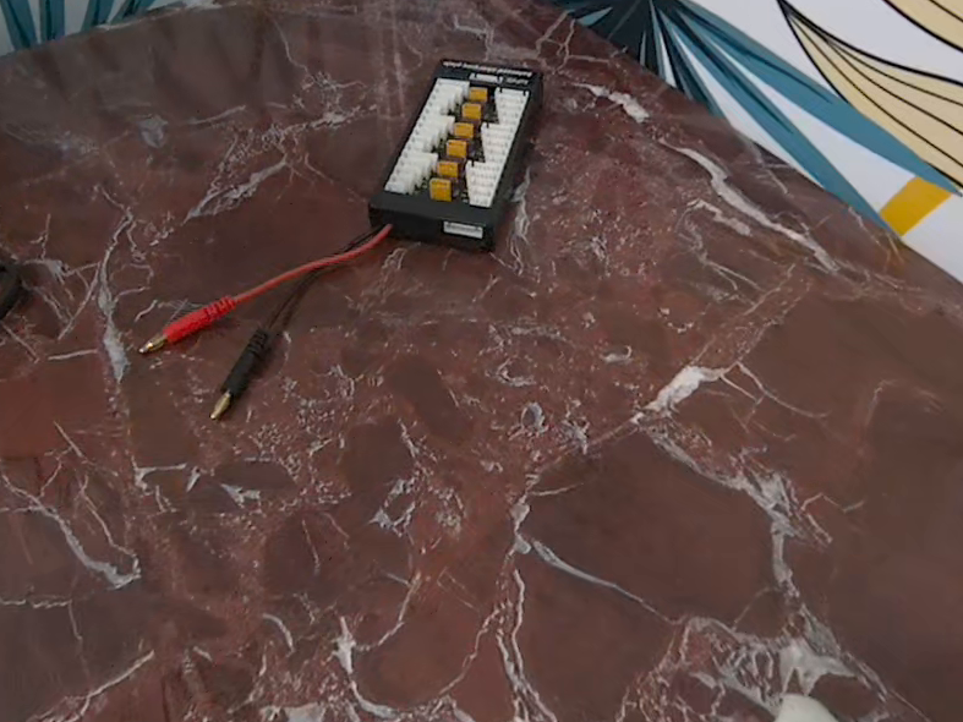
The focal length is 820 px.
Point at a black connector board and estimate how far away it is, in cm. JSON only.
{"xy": [454, 173], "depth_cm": 44.7}
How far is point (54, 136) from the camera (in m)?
0.50
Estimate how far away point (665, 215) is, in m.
0.45
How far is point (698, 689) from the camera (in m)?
0.29
